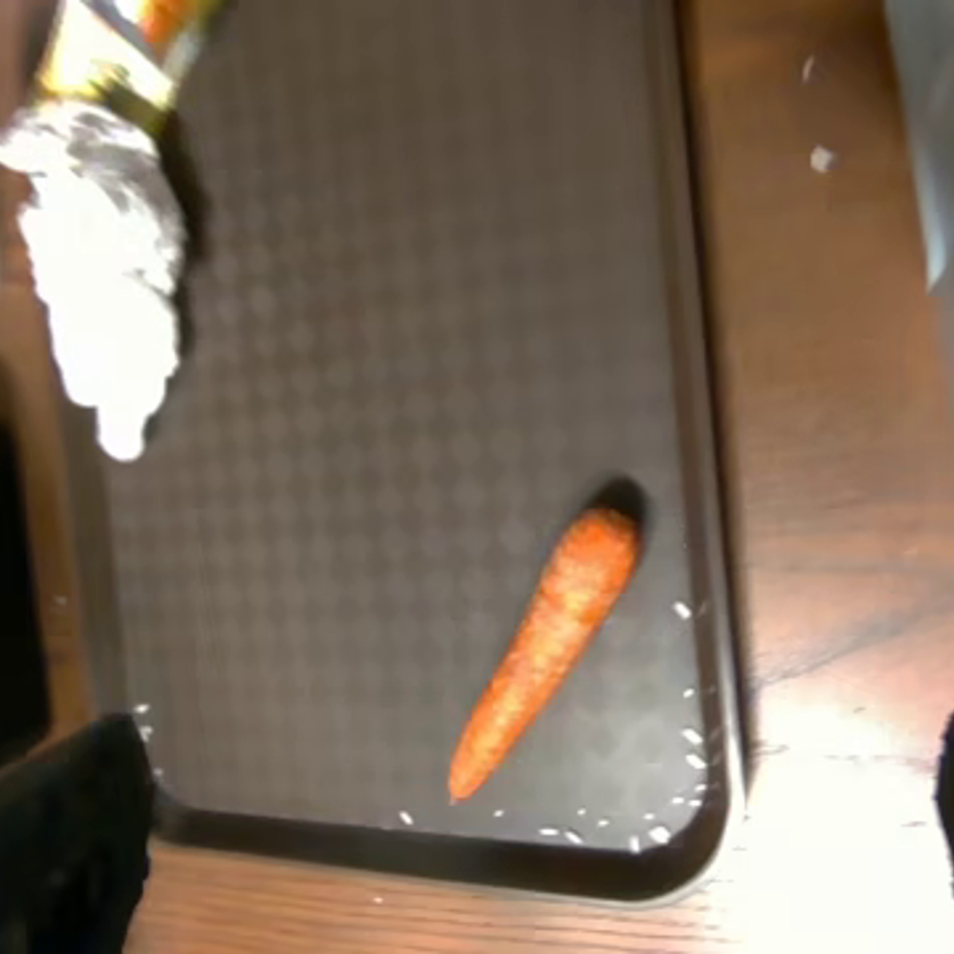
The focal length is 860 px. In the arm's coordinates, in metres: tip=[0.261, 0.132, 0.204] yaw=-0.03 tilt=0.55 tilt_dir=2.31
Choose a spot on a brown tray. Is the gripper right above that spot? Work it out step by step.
Brown tray: at (443, 369)
Where the gripper would land: (774, 553)
Error right in the picture ≈ -0.125 m
Error up in the picture ≈ 0.064 m
Picture right, in the arm's axes = (cos(yaw), sin(yaw)) = (cos(-0.03), sin(-0.03)) = (1.000, -0.030)
Picture up, in the arm's axes = (-sin(yaw), cos(yaw)) = (0.030, 1.000)
Move = error right * picture right + error up * picture up = -0.125 * (1.000, -0.030) + 0.064 * (0.030, 1.000) = (-0.123, 0.068) m
New position = tip + move = (0.261, 0.132) + (-0.123, 0.068) = (0.138, 0.200) m
Length of the move = sqrt((-0.123)^2 + 0.068^2) = 0.141 m
Lined up (within 0.02 m)? 0.141 >= 0.02, so no
